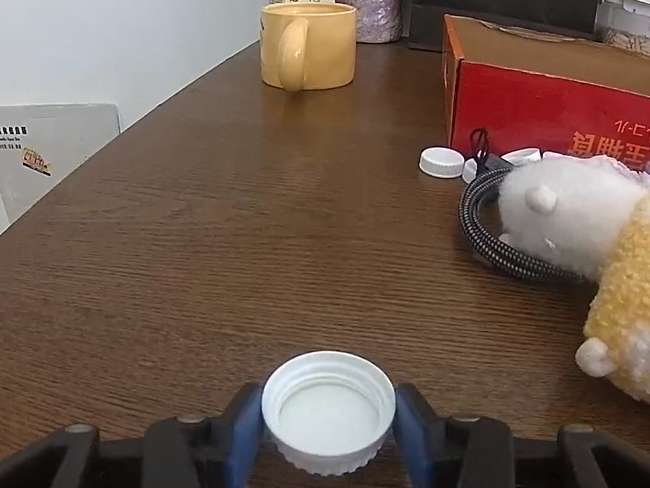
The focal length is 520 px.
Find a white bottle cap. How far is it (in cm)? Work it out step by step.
Pixel: (438, 161)
Endpoints: (419, 159), (464, 165)
Size in the image = sqrt((464 - 419)^2 + (165 - 159)^2) = 45 px
Physical size: about 2.9 cm
Distance = focal length * physical size / size in the image = 520 * 2.9 / 45 = 33.5 cm
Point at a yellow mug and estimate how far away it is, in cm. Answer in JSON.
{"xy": [308, 42], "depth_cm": 44.1}
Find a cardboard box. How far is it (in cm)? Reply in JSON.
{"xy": [550, 93], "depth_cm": 30.9}
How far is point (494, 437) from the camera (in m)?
0.093
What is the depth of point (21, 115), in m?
0.968
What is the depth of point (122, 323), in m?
0.213
